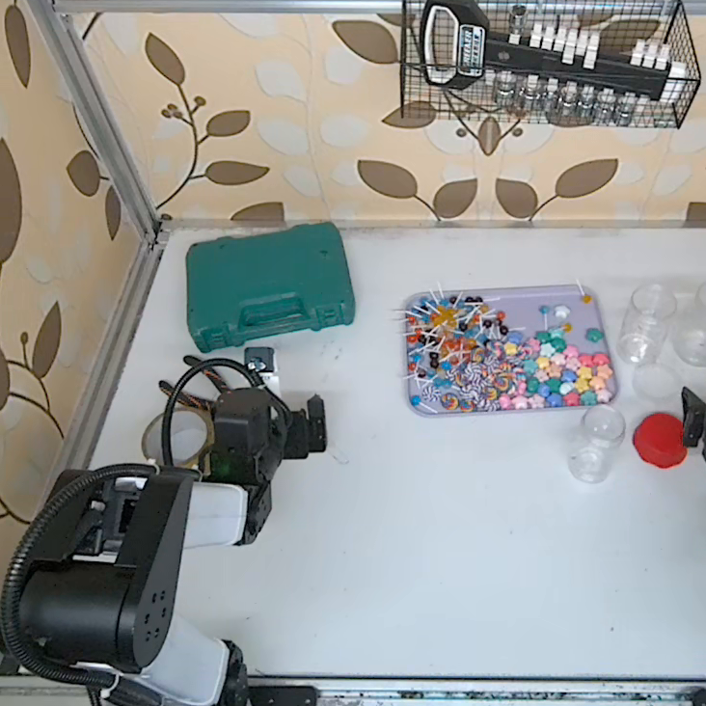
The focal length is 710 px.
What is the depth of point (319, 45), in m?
1.001
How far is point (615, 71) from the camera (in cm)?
84.0
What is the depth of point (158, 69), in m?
1.035
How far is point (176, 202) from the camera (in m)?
1.231
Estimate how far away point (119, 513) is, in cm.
52.5
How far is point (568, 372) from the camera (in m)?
1.026
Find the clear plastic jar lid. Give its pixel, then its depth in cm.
(653, 383), 104.0 cm
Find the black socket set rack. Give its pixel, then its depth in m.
(457, 45), 0.873 m
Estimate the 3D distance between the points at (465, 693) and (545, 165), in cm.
77.4
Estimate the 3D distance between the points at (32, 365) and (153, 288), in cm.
24.3
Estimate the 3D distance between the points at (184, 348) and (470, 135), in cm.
54.4
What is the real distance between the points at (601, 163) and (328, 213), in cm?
47.5
